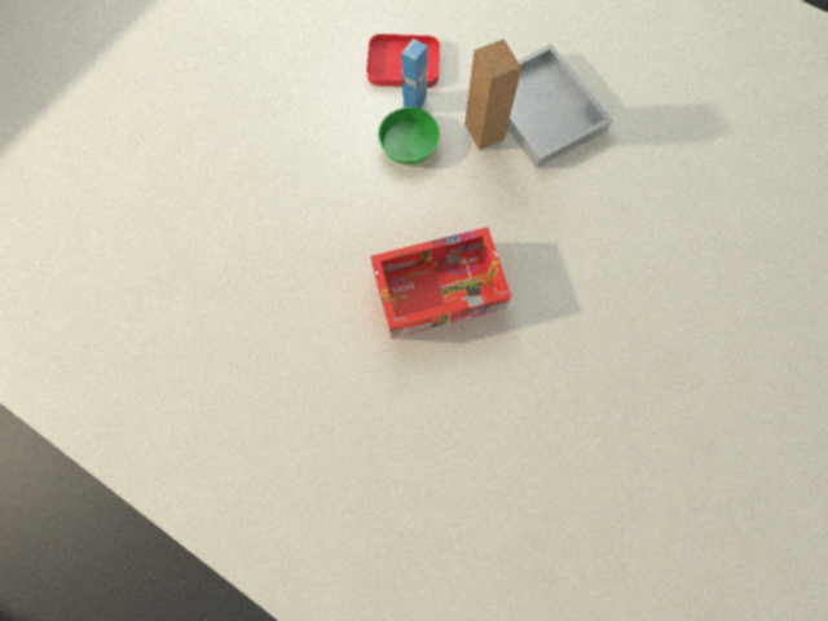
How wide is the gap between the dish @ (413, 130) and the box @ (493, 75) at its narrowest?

3.5 cm.

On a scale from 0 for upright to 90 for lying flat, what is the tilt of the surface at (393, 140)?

90°.

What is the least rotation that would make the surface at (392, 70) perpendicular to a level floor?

90°.

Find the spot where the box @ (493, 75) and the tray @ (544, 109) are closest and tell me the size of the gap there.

0.8 cm.

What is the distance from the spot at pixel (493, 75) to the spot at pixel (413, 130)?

14.8 cm.

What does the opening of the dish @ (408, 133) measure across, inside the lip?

6.9 cm.

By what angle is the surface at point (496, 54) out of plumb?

90°.

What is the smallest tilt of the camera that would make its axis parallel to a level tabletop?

72°.

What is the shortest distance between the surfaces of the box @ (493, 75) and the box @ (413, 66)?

5.7 cm.

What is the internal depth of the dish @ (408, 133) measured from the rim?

1.8 cm.

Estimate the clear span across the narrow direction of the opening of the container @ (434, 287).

6.4 cm.

